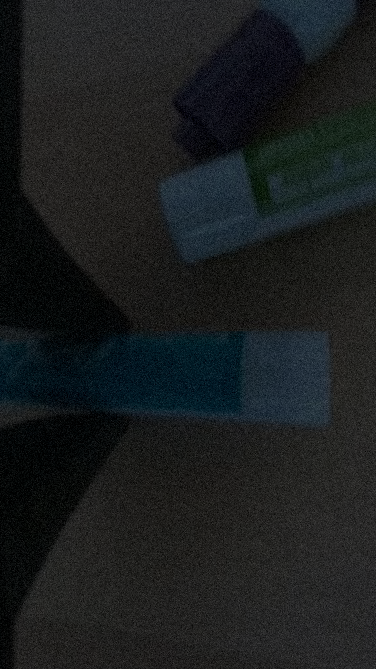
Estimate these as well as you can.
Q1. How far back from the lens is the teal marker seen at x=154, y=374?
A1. 8.7 centimeters

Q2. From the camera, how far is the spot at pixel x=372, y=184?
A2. 7.9 centimeters

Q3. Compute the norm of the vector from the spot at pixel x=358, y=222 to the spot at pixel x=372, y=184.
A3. 0.7 centimeters

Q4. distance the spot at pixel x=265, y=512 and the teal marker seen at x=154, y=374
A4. 3.5 centimeters

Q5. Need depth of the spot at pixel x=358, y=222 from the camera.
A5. 8.1 centimeters

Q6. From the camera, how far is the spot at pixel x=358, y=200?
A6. 8.1 centimeters

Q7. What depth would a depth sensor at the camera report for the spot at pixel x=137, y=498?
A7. 9.4 centimeters

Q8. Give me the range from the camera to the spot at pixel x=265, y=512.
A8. 8.6 centimeters

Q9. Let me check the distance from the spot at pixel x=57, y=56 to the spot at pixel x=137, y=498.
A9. 10.3 centimeters

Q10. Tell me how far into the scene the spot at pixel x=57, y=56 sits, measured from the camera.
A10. 9.9 centimeters

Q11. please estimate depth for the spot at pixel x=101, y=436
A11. 9.1 centimeters

